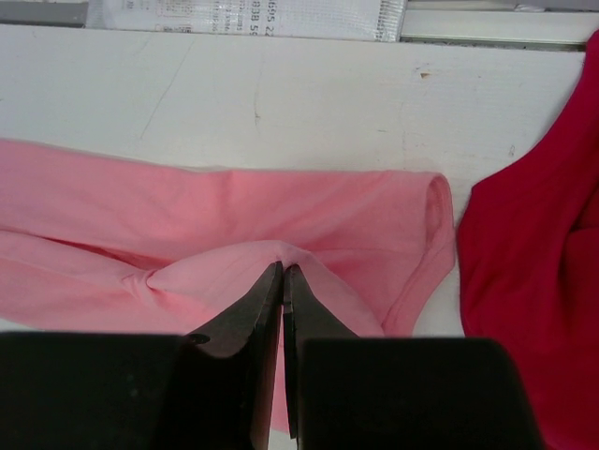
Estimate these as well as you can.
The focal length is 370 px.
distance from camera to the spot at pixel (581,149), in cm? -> The depth is 21.9 centimetres.
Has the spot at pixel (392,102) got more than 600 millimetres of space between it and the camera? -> No.
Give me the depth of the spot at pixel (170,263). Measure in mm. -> That's 330 millimetres.
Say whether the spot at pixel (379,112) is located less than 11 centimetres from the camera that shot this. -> No.
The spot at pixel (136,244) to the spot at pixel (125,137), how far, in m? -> Just about 0.102 metres.
